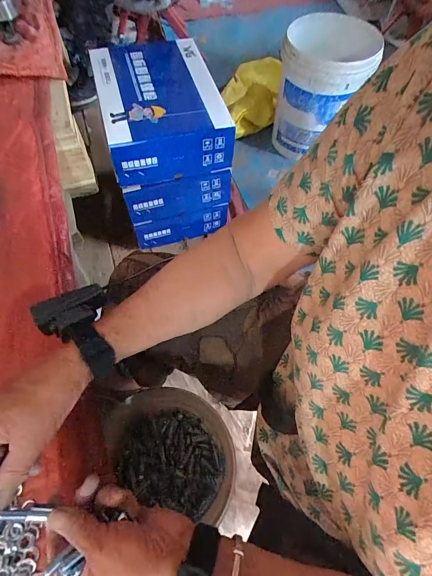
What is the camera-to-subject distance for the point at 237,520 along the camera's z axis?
718 mm

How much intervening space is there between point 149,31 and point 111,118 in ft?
4.497

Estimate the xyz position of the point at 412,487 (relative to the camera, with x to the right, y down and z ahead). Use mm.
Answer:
(130, 132, 213)

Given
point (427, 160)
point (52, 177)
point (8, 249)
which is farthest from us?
point (52, 177)

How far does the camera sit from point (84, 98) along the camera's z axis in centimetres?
123.8

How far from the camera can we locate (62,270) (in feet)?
1.519

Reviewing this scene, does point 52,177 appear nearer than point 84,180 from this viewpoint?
Yes

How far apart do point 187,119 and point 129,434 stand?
70.1 cm

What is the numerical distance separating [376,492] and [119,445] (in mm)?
558

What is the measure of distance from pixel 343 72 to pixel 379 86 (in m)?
0.888

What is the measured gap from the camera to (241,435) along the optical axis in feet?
2.609

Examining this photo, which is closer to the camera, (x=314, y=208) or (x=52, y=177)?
(x=314, y=208)

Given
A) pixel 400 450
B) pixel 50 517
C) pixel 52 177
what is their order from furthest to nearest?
pixel 52 177
pixel 50 517
pixel 400 450

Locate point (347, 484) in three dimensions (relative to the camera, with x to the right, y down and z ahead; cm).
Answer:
(11.7, 17.6, 28.9)

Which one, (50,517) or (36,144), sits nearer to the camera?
(50,517)

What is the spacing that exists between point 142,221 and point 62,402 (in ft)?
2.271

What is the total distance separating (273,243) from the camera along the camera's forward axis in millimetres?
370

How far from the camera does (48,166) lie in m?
0.533

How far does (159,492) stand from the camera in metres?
0.646

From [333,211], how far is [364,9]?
227.2cm

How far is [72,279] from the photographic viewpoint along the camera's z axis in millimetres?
466

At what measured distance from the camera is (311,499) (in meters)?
0.341

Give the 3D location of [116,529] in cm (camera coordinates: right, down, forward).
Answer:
(-8.1, 19.6, 26.2)
